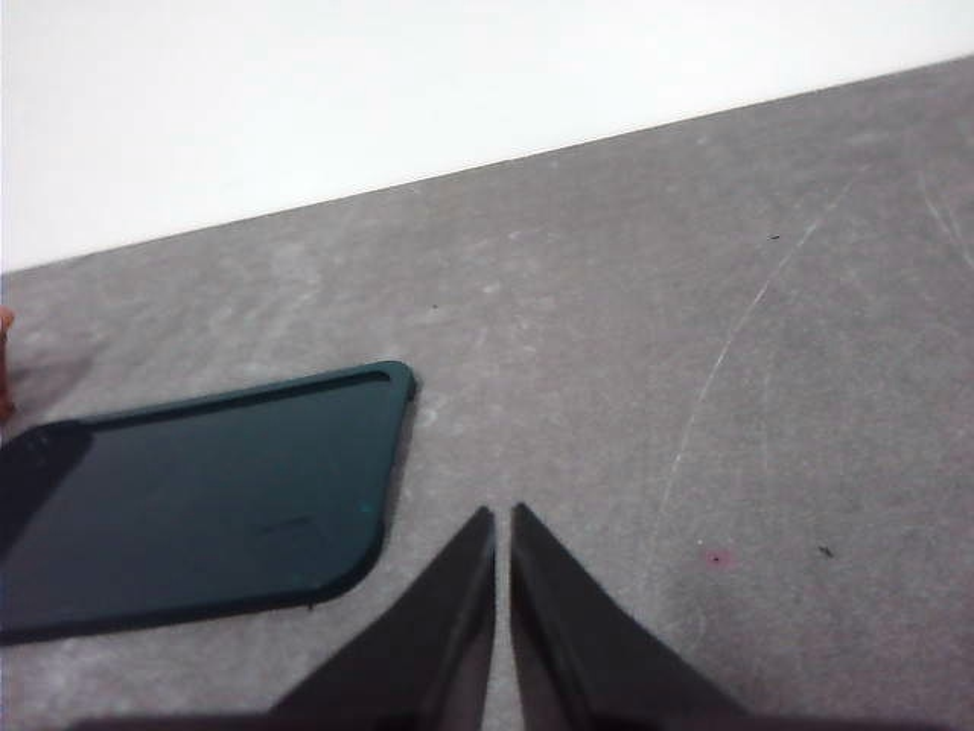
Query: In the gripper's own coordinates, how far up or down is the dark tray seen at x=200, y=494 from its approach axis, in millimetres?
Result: Down by 114 millimetres
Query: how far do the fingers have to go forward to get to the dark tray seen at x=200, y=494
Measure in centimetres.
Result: 19.5 centimetres
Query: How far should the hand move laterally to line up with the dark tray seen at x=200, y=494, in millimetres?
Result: Left by 151 millimetres
